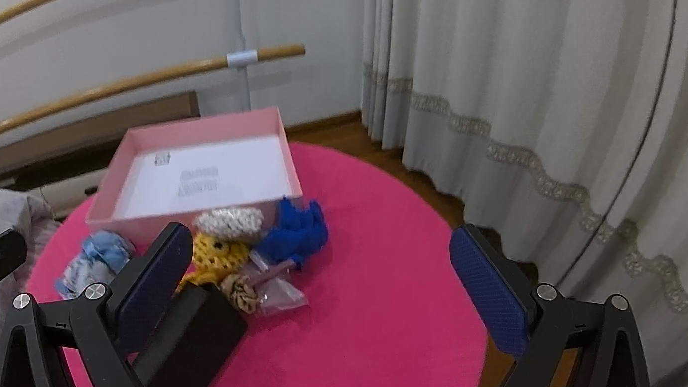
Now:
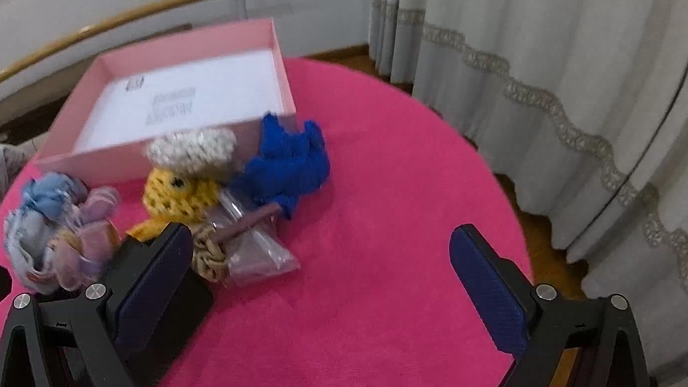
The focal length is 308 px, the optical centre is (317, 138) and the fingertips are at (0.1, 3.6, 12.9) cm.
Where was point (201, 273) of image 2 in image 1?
[240, 307]
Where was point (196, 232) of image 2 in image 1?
[236, 279]
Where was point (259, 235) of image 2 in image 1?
[280, 281]
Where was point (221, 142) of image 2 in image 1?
[253, 218]
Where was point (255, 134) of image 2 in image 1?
[273, 210]
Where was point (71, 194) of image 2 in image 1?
[125, 250]
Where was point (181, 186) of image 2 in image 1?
[221, 248]
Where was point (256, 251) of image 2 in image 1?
[278, 292]
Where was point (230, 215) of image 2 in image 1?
[259, 268]
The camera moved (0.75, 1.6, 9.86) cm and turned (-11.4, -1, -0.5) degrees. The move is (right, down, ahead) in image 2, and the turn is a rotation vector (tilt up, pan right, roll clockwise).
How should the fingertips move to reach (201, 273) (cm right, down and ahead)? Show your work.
In image 1: (240, 307)
Lens distortion: large, but it mostly cancels out here
Corrected for the turn = (240, 307) rotated by (11.4, 1, 0.5) degrees = (251, 233)
Disparity in x = 251 - 201 = 50 px
Pixels from centre = 251 - 317 = -66 px
Depth = (focal length × move right - pixels from centre × move ahead) / disparity = (308 × 0.75 - (-66) × 9.86) / 50 = (231 - (-650.76)) / 50 = 881.76 / 50 = 17.6 cm
Right of the camera ≈ -7.6 cm
Down from the camera ≈ 8.7 cm
From the fingertips = (right, down, depth) - fingertips = (-7.6, 8.7, 17.6) - (0.1, 3.6, 12.9) = (-7.7, 5.1, 4.7) cm
Would closing now pinch that exact spot? no
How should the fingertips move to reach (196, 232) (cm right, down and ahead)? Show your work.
In image 1: (236, 279)
Lens distortion: large, but it mostly cancels out here
Corrected for the turn = (236, 279) rotated by (11.4, 1, 0.5) degrees = (246, 209)
Disparity in x = 246 - 196 = 50 px
Pixels from centre = 246 - 317 = -71 px
Depth = (focal length × move right - pixels from centre × move ahead) / disparity = (308 × 0.75 - (-71) × 9.86) / 50 = (231 - (-700.06)) / 50 = 931.06 / 50 = 18.6 cm
Right of the camera ≈ -8.0 cm
Down from the camera ≈ 6.2 cm
From the fingertips = (right, down, depth) - fingertips = (-8.0, 6.2, 18.6) - (0.1, 3.6, 12.9) = (-8.1, 2.6, 5.7) cm
Would closing now pinch that exact spot? no
